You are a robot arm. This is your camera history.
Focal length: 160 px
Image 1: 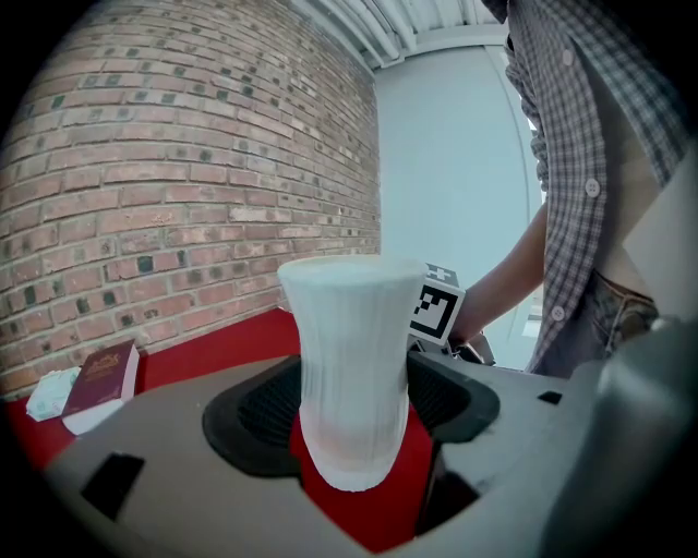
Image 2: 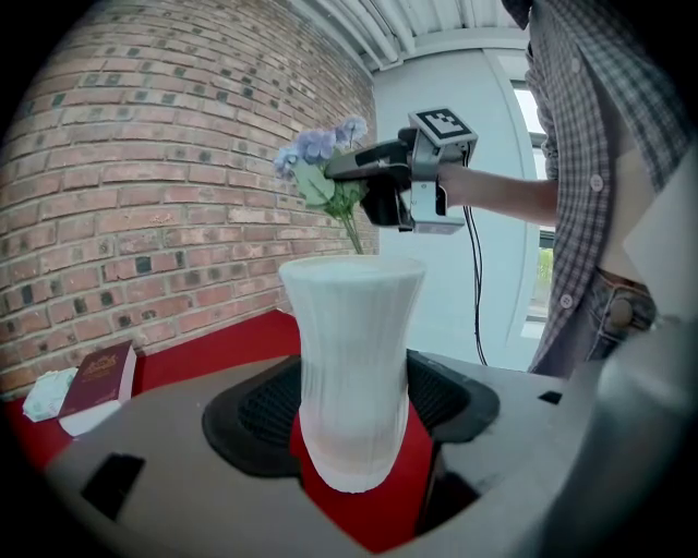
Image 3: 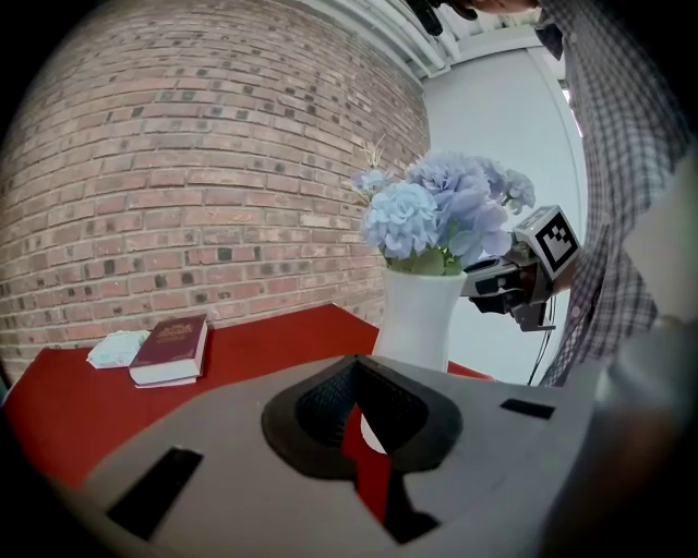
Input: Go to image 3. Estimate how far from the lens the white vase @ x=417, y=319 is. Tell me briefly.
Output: 12.2 centimeters or so.
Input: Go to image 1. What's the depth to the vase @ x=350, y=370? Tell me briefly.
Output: 7.2 centimeters, roughly.
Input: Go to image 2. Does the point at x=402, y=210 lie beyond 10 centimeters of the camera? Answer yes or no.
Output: Yes
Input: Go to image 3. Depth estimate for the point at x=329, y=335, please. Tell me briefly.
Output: Maybe 47.1 centimeters.
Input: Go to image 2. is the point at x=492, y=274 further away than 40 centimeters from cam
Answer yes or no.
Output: Yes
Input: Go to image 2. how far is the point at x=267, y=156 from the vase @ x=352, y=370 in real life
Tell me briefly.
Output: Approximately 68.8 centimeters.
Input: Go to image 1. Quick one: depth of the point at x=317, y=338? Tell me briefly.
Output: That's 7.2 centimeters.
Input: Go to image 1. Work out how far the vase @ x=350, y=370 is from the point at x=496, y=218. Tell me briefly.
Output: Just about 135.2 centimeters.
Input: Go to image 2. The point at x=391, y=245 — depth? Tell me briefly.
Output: About 125.9 centimeters.
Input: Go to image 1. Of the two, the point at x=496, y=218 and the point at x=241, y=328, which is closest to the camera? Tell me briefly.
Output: The point at x=241, y=328 is closer.
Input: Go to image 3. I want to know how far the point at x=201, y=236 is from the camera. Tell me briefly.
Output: 36.7 centimeters from the camera.
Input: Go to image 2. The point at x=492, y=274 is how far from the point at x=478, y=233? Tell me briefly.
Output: Around 30.3 centimeters, point to point.
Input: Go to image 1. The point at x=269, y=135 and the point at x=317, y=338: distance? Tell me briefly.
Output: About 71.8 centimeters, straight-line.
